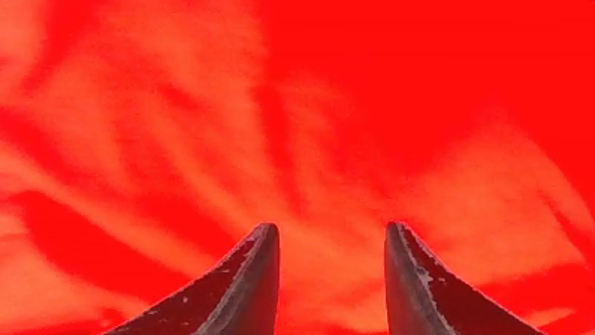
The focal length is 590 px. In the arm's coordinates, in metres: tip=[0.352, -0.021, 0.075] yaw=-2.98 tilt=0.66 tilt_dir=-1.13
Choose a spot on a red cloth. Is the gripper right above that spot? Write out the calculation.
Red cloth: pixel (233, 15)
Where the gripper would land: (363, 176)
Offset right in the picture ≈ -0.042 m
Offset up in the picture ≈ 0.051 m
Picture right, in the arm's axes = (cos(yaw), sin(yaw)) = (cos(-2.98), sin(-2.98)) = (-0.987, -0.161)
Picture up, in the arm's axes = (-sin(yaw), cos(yaw)) = (0.161, -0.987)
Move = offset right × picture right + offset up × picture up = -0.042 × (-0.987, -0.161) + 0.051 × (0.161, -0.987) = (0.050, -0.044) m
New position = tip + move = (0.352, -0.021) + (0.050, -0.044) = (0.402, -0.065) m
Length of the move = √(0.050² + (-0.044)²) = 0.067 m
Lined up (within 0.02 m)? 0.067 ≥ 0.02, so no
